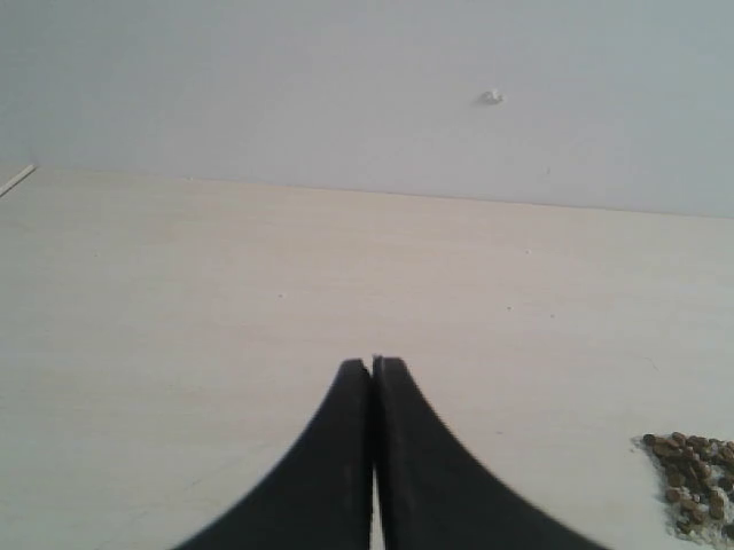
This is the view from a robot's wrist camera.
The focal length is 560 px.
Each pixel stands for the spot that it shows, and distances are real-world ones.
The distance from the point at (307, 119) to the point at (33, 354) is 0.362 metres.
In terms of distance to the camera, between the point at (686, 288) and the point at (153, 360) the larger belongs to the point at (686, 288).
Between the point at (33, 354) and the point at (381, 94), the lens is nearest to the point at (33, 354).
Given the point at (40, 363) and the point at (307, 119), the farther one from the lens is the point at (307, 119).
